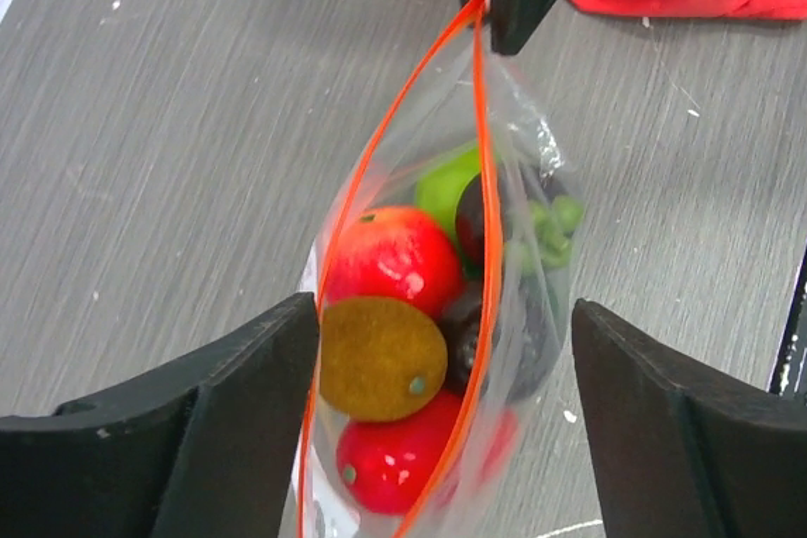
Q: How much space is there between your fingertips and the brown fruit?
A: 8.6 cm from the fingertips.
